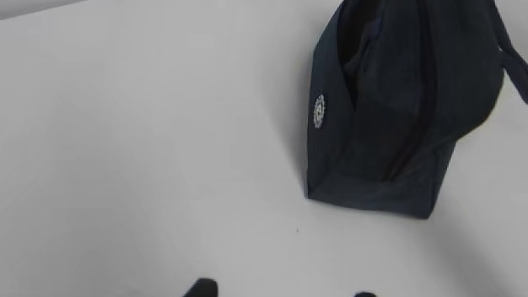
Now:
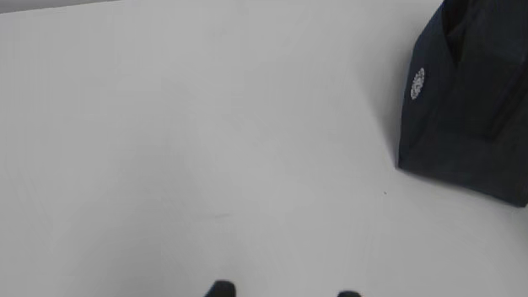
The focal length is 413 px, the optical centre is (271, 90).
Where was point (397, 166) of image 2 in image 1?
[307, 196]
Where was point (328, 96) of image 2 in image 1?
[231, 126]
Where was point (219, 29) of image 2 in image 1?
[99, 60]
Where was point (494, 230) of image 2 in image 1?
[403, 247]
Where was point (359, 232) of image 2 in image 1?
[276, 280]
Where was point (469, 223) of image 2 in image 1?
[379, 244]
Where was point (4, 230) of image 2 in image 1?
out of view
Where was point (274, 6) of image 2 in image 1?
[160, 20]
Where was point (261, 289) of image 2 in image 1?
out of view
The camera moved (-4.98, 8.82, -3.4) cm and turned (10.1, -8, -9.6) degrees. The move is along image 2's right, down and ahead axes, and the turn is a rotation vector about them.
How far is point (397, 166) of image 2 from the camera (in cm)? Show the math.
Match in image 1: (307, 196)
Lens distortion: small
Corrected for the turn = (307, 196) rotated by (-10.1, 8, 9.6) degrees = (344, 291)
Parallax in y = 291 − 166 = 125 px
Pixels from centre = 291 − 90 = 201 px
Depth = (focal length × move down − pixels from centre × move ahead) ÷ parallax = (413 × 8.82 − 201 × (-3.4)) ÷ 125 = (3642.66 − (-683.4)) ÷ 125 = 4326.06 ÷ 125 = 34.6 cm
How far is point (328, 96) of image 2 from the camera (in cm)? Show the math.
Match in image 1: (231, 126)
Lens distortion: small
Corrected for the turn = (231, 126) rotated by (-10.1, 8, 9.6) degrees = (277, 198)
Parallax in y = 198 − 96 = 102 px
Pixels from centre = 198 − 90 = 108 px
Depth = (focal length × move down − pixels from centre × move ahead) ÷ parallax = (413 × 8.82 − 108 × (-3.4)) ÷ 102 = (3642.66 − (-367.2)) ÷ 102 = 4009.86 ÷ 102 = 39.3 cm
